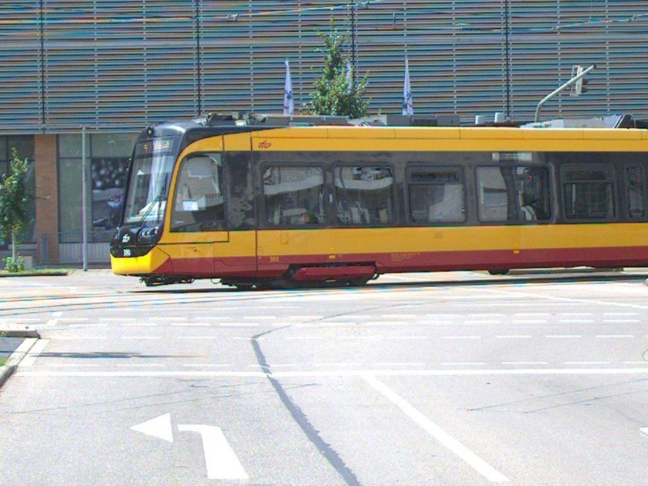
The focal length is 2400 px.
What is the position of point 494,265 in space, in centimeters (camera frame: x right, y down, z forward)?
(367, 49, 5139)

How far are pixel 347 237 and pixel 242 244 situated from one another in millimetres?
2391

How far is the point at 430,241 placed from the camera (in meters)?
50.4

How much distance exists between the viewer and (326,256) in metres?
49.0

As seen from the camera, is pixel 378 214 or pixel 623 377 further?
pixel 378 214

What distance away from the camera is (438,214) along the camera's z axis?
166 ft

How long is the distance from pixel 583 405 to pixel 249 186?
2904 cm

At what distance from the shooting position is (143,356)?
86.2ft

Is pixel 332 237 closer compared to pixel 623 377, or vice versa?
pixel 623 377

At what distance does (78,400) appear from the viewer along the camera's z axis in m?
20.2

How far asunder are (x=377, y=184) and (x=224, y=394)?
103ft

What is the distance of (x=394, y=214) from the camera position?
49.7 m

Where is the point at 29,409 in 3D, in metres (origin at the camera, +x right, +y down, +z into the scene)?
(-2.38, 1.33, 19.43)

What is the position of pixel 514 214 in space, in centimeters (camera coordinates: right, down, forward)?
(409, -60, 5155)

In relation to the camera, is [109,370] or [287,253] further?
[287,253]

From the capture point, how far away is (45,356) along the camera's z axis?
26.2m

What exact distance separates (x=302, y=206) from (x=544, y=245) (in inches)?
227

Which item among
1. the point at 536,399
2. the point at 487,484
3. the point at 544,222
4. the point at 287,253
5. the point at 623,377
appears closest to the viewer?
the point at 487,484

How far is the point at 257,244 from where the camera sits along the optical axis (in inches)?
1901

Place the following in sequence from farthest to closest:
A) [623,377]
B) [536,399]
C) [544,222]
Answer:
[544,222]
[623,377]
[536,399]

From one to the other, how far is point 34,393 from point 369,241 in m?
28.8

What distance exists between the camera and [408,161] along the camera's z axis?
49938 mm

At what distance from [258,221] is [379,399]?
27.3 metres
